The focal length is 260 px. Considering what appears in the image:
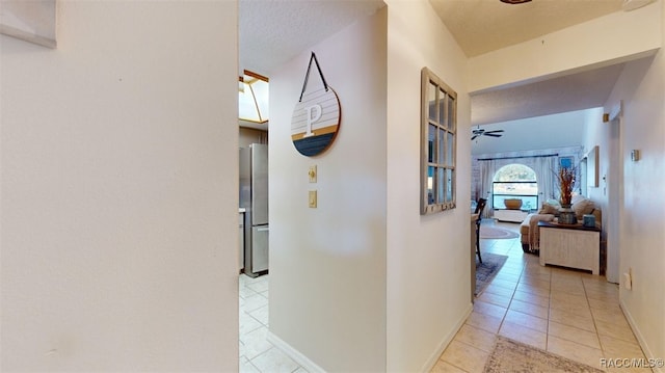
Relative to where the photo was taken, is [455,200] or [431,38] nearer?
[431,38]

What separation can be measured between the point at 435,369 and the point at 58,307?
6.74 ft

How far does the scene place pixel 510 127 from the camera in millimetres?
7520

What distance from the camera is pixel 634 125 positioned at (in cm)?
219

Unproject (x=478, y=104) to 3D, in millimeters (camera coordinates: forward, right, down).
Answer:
(3564, 1980, -1113)

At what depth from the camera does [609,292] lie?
9.81 ft

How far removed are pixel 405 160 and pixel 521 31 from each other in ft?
4.94

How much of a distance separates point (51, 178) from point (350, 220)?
1271 mm

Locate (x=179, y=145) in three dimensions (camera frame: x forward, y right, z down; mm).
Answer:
(540, -315, -83)

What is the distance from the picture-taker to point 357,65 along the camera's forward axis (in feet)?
4.87

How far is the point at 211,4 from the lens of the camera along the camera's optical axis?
58cm

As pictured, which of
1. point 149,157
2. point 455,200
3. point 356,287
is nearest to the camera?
point 149,157

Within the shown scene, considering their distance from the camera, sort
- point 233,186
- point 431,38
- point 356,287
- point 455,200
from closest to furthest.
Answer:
1. point 233,186
2. point 356,287
3. point 431,38
4. point 455,200

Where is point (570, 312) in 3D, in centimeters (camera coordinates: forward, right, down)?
(255, 232, 122)

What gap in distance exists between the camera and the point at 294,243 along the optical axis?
74.6 inches

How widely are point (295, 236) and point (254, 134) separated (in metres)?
3.09

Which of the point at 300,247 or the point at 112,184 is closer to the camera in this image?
the point at 112,184

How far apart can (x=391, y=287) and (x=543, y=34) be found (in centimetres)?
225

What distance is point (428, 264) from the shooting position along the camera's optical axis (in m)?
1.75

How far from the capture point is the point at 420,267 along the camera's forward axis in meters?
1.65

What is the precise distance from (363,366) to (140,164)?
1.51 metres

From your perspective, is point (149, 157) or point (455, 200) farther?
point (455, 200)

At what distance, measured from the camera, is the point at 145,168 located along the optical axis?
50cm
